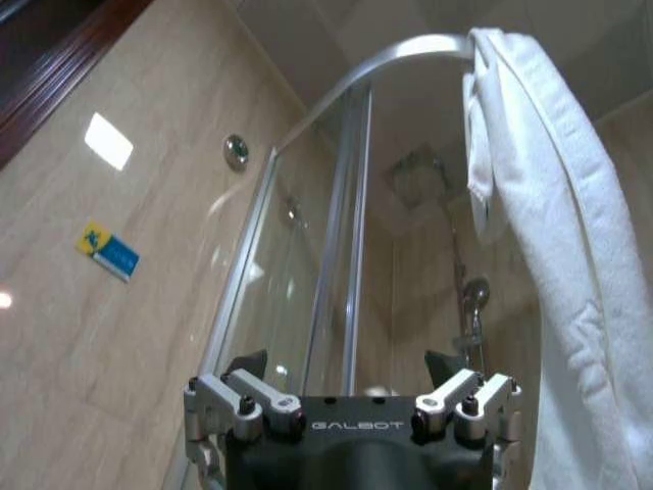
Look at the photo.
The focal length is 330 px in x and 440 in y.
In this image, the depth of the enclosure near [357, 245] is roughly 0.718 meters.
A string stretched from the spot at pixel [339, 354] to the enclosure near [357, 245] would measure 0.191 meters.
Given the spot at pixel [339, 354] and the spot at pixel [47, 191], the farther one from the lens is the spot at pixel [47, 191].
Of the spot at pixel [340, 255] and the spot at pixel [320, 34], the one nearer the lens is the spot at pixel [340, 255].
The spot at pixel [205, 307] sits 0.915 meters from the camera.
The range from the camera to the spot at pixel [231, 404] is 0.129 meters.
